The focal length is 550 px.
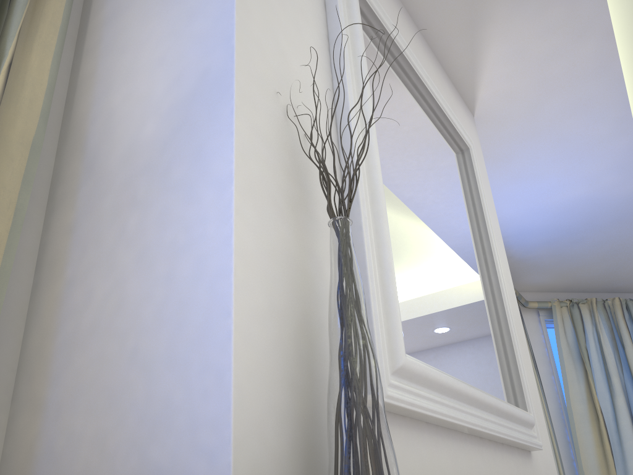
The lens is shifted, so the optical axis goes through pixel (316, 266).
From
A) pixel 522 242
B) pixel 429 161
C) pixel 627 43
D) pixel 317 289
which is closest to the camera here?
pixel 317 289

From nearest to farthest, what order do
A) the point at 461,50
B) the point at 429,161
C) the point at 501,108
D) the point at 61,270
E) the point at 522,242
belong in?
the point at 61,270, the point at 429,161, the point at 461,50, the point at 501,108, the point at 522,242

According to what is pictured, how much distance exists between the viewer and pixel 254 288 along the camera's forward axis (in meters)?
0.58

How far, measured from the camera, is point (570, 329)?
3.54 metres

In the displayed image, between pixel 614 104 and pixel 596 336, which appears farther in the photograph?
pixel 596 336

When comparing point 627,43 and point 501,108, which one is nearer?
point 501,108

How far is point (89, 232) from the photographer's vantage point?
0.75 m

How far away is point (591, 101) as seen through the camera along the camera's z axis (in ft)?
6.61

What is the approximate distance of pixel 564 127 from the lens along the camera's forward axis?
214cm

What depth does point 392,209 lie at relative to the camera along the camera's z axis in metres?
0.99

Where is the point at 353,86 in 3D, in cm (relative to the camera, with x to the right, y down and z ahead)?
(6, -31, 95)

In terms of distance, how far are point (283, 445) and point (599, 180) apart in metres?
2.43

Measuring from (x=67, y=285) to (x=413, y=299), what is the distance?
1.79 ft

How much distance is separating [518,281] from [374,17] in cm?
269

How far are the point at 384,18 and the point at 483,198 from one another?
0.60 m

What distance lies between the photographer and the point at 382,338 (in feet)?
2.47

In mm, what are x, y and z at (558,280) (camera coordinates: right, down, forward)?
(1568, 88, 3547)

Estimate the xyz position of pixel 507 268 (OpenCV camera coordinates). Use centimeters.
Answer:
(62, 1, 176)

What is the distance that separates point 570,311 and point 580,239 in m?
0.73

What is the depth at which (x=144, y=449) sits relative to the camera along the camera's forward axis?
549mm

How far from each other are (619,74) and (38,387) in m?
2.02

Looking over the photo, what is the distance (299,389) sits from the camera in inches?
23.6

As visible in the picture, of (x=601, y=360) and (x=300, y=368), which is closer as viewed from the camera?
(x=300, y=368)
